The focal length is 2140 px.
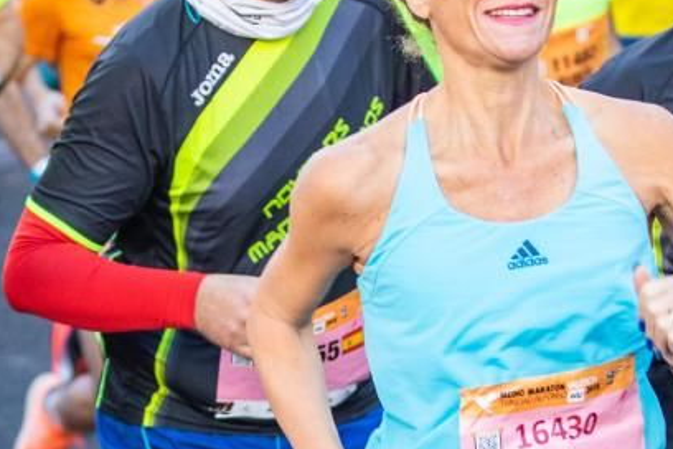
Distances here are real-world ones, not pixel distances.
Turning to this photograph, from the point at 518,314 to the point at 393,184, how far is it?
11.4 inches

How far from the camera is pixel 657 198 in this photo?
11.1 ft

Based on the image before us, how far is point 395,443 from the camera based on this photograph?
338 centimetres

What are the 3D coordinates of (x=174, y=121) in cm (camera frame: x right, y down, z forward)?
(-32, -20, 425)

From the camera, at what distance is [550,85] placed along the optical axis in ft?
11.6

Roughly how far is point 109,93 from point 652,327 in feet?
5.35

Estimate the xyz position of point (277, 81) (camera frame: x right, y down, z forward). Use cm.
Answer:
(-12, -29, 433)

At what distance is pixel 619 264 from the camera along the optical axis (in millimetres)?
3267

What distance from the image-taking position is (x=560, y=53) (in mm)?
6041

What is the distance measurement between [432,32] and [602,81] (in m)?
0.85

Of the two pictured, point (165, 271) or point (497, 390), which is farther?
point (165, 271)

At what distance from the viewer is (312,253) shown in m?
3.39

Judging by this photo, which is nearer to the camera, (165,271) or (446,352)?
(446,352)

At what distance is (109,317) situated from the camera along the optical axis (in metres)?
4.15

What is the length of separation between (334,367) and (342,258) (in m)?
0.88

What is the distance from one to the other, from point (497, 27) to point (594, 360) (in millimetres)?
535

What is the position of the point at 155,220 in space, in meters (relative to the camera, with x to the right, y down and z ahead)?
(-0.36, -0.01, 4.34)

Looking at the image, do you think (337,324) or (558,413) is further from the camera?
(337,324)

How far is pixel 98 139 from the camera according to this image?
4215 millimetres

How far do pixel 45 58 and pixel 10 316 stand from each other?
119 inches

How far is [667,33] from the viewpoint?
14.1ft
